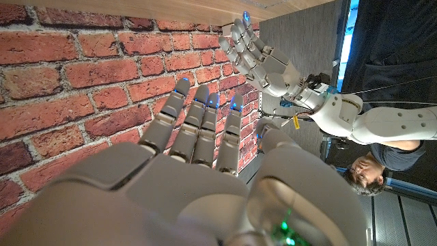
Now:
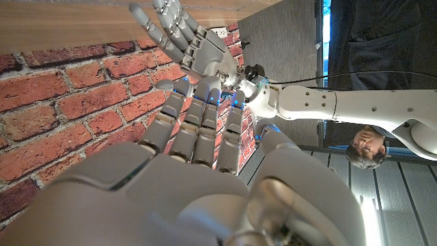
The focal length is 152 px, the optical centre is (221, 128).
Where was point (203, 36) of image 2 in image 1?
moved
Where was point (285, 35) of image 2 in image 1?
[302, 47]
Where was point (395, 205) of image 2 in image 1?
[390, 238]
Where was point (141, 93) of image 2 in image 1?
[152, 76]
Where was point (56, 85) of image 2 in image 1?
[65, 48]
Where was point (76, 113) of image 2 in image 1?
[82, 82]
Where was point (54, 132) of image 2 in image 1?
[56, 98]
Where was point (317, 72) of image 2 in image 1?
hidden
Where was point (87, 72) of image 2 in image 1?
[100, 41]
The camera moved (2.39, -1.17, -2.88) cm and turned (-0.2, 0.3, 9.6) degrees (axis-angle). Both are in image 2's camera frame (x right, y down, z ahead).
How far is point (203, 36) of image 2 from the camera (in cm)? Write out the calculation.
Match in image 1: it moved, so can't triangulate
Depth by eye ≈ 28.2 cm
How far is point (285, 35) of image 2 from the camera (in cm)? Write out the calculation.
Match in image 1: (302, 47)
Lens distortion: small, but non-square pixels can throw off triangulation
Depth by eye ≈ 176.5 cm
